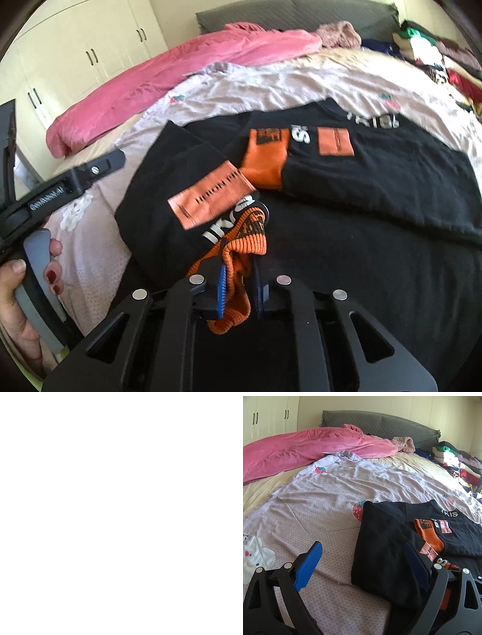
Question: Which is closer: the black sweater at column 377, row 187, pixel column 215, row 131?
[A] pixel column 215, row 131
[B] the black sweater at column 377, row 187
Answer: [B]

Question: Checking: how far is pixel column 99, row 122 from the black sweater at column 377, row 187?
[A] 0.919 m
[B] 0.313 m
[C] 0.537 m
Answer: [A]

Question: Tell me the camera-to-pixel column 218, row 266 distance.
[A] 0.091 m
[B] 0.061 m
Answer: [A]

